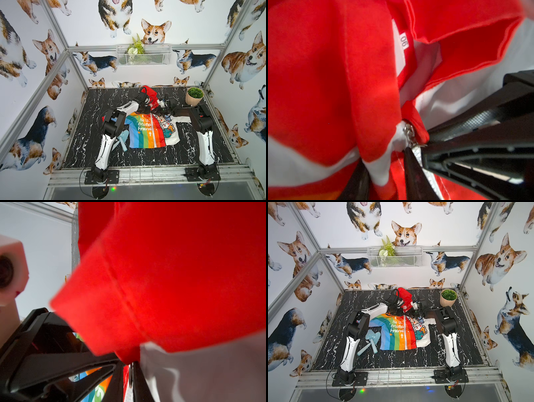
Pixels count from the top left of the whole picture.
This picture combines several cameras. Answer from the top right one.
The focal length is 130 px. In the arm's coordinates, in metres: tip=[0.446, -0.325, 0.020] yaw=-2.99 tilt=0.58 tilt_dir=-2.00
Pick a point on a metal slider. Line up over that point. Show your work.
Metal slider: at (409, 134)
Spot straight below the gripper: (390, 154)
Error right in the image ≈ 0.010 m
Error up in the image ≈ 0.016 m
Image right, in the arm's axes = (cos(yaw), sin(yaw)) = (cos(-2.99), sin(-2.99)) = (-0.989, -0.151)
Image up, in the arm's axes = (-sin(yaw), cos(yaw)) = (0.151, -0.989)
Move = error right * image right + error up * image up = 0.010 * (-0.989, -0.151) + 0.016 * (0.151, -0.989) = (-0.007, -0.017) m
New position = tip + move = (0.446, -0.325) + (-0.007, -0.017) = (0.439, -0.342) m
Length of the move = sqrt((-0.007)^2 + (-0.017)^2) = 0.018 m
Lined up before moving (within 0.02 m)? 0.018 < 0.02, so yes
